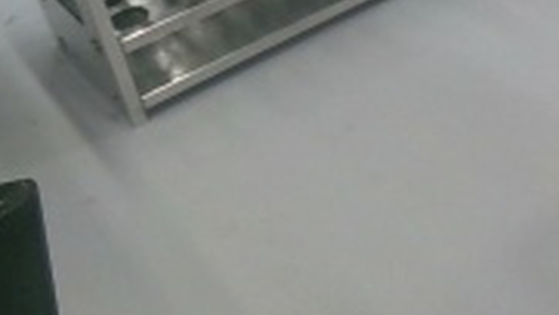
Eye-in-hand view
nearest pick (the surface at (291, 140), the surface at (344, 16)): the surface at (291, 140)
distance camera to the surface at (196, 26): 32 centimeters
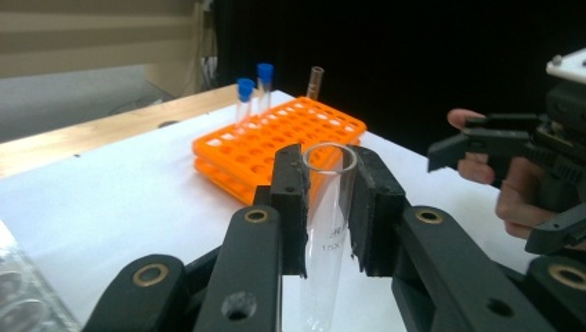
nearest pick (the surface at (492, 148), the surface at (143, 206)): the surface at (492, 148)
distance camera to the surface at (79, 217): 28 centimeters
